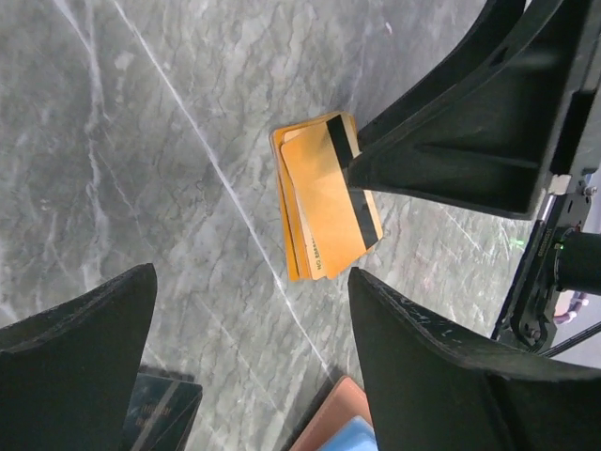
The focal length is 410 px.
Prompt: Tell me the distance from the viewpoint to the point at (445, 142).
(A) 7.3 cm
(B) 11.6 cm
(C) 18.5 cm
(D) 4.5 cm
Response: (C) 18.5 cm

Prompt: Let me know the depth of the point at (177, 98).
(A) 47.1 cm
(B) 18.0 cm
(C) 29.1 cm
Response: (B) 18.0 cm

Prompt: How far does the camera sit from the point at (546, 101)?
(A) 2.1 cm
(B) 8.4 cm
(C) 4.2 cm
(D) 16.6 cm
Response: (D) 16.6 cm

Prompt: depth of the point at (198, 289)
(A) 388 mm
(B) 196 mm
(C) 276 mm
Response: (B) 196 mm

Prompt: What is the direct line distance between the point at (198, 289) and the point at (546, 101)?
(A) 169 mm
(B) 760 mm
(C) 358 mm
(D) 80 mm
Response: (A) 169 mm

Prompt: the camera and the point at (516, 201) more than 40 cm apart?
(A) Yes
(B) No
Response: (B) No

